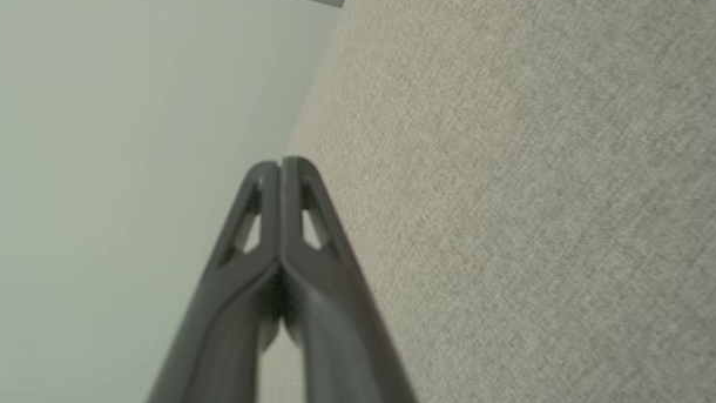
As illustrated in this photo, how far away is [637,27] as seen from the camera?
0.177 m

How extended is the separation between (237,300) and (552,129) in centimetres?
15.6

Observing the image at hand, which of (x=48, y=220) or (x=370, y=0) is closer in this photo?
(x=370, y=0)

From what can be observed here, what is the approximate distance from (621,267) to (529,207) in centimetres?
3.8

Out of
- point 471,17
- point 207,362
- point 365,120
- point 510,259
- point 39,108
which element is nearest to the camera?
point 207,362

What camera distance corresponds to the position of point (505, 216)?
217 millimetres

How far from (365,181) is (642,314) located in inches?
6.61

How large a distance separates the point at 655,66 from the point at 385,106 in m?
0.155

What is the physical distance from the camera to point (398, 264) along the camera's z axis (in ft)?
0.901

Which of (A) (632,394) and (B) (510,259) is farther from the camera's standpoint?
(B) (510,259)

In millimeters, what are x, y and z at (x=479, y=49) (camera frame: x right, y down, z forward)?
(50, -62, 243)

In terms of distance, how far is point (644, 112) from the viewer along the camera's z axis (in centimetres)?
17.3

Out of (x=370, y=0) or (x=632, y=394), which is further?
(x=370, y=0)

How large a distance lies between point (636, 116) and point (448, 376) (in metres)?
0.117

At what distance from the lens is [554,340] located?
7.63 inches

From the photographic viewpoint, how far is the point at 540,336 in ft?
0.652

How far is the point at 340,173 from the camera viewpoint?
1.148ft

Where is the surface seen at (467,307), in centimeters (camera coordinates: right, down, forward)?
(4.0, 3.8, 23.0)

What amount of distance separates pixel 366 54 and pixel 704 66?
210 millimetres

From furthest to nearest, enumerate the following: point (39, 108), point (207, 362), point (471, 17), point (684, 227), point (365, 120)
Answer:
1. point (39, 108)
2. point (365, 120)
3. point (471, 17)
4. point (684, 227)
5. point (207, 362)

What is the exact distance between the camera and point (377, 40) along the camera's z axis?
33.6 centimetres

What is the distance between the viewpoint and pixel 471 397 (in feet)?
0.736

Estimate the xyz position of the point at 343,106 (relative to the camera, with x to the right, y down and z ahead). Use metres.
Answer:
(-0.009, -0.060, 0.367)
